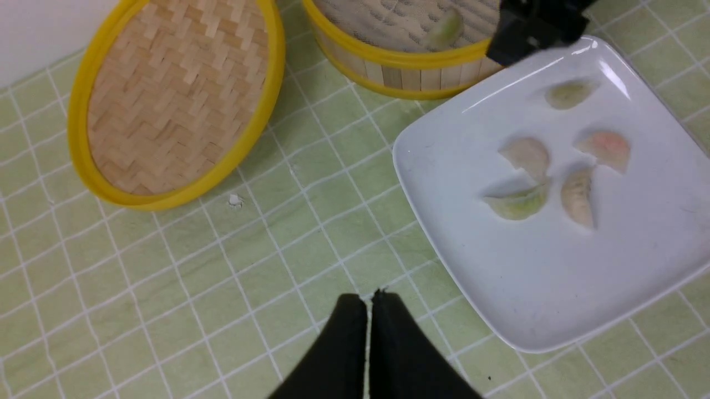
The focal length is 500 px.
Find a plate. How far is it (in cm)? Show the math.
Position in the image: (553, 277)
Endpoints: (497, 74), (633, 311)
Size in the image = √((633 − 497)² + (311 − 74)²) = 273 px
Real size ≈ 23.8 cm
Depth = focal length × real size ÷ size in the image = 500 × 23.8 ÷ 273 = 43.6 cm
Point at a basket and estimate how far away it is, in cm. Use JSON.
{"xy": [181, 72], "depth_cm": 52.1}
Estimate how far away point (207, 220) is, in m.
0.49
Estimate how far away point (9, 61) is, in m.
0.55
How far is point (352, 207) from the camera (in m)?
0.48
